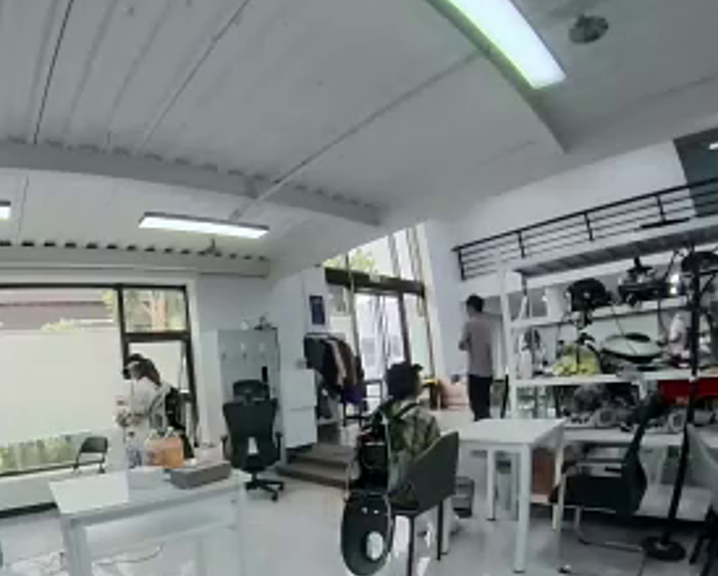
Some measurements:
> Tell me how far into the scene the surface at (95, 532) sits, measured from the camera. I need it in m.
1.159 m
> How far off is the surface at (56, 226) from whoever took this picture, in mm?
3107 mm
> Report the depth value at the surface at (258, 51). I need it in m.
2.037 m
